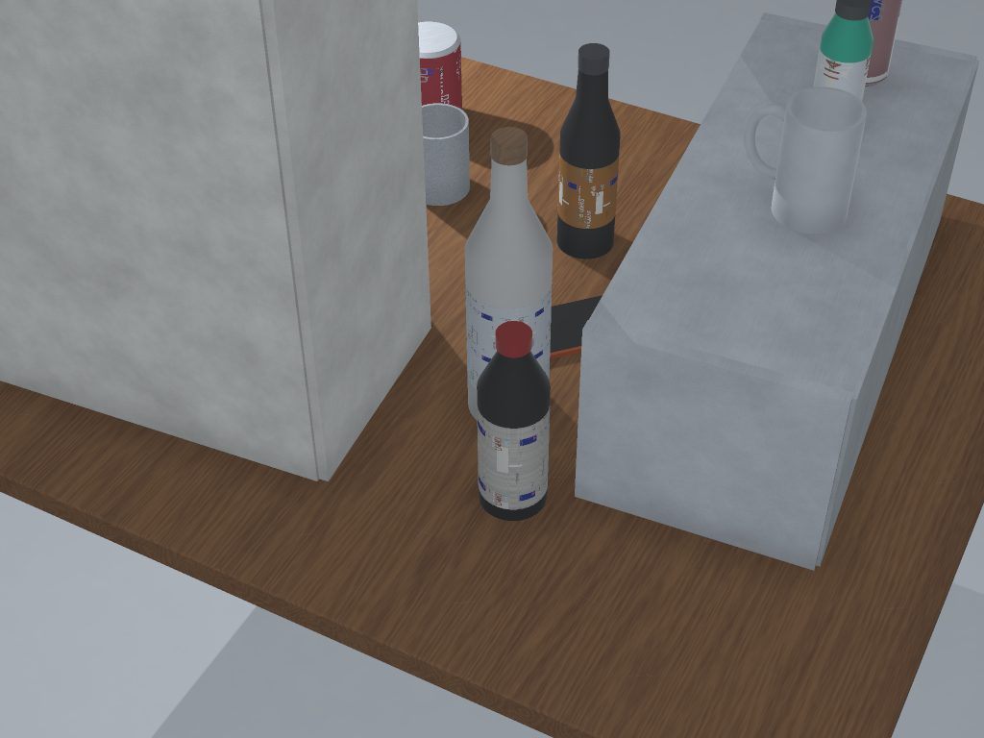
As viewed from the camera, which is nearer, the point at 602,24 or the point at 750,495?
the point at 750,495

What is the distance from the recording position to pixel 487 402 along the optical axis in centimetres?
125.9

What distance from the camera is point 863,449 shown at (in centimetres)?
140.6

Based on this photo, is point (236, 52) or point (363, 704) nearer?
point (236, 52)

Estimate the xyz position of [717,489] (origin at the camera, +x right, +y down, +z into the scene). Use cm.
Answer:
(18.8, 10.1, 128.6)

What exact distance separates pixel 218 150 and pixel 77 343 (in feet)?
1.05

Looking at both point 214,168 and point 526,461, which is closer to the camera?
point 214,168

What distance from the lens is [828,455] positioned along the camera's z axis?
1210 millimetres

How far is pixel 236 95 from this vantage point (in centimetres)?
111.4

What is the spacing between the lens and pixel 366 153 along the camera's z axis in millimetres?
1265

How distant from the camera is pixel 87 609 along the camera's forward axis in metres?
2.42

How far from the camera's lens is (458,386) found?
1.47 meters

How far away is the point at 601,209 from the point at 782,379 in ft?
1.42

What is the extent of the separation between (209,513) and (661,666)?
1.369ft

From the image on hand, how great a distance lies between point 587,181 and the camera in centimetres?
153.8

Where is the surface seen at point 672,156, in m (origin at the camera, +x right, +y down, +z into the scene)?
(0.204, -0.241, 1.740)

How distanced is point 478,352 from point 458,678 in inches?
11.77

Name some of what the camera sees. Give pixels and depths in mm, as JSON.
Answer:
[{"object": "bottle", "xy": [846, 48], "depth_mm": 1366}]
